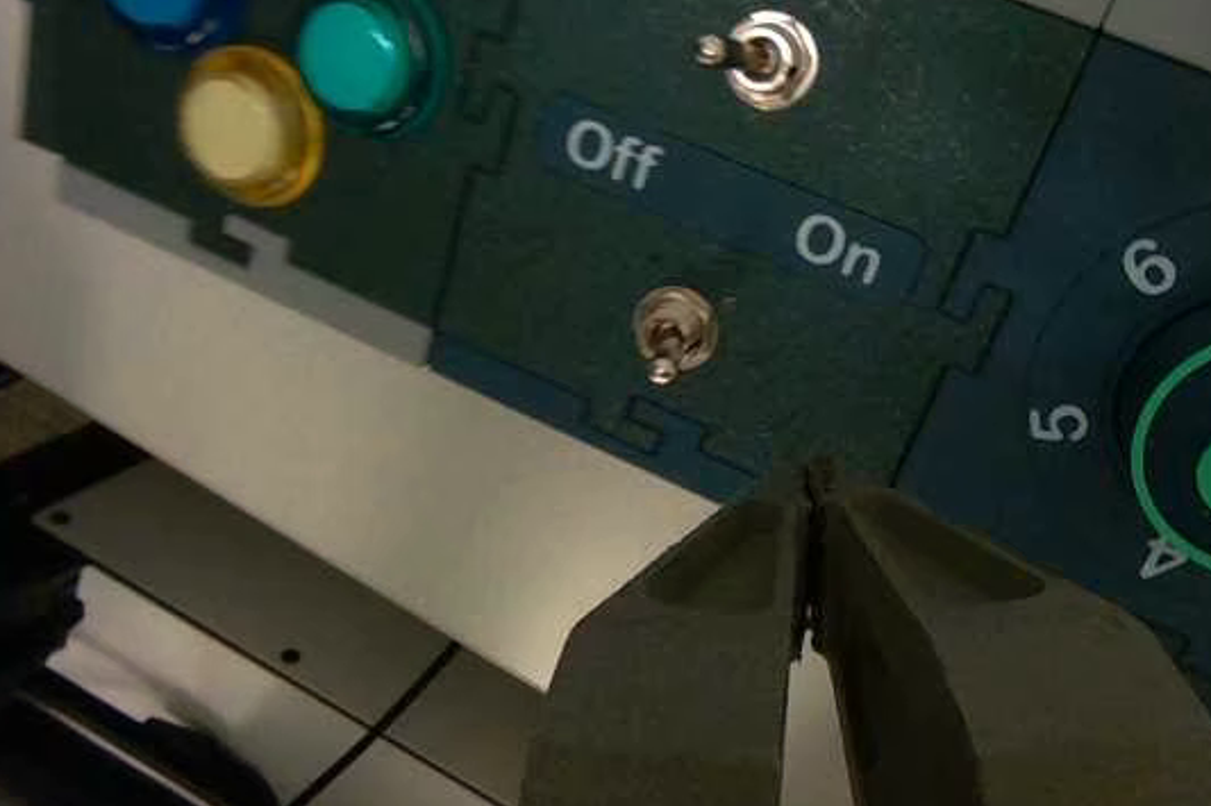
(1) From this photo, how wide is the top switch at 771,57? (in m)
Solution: Approximately 0.017 metres
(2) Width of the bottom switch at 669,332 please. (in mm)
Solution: Approximately 17 millimetres
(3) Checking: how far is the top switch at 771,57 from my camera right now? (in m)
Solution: Approximately 0.169 metres
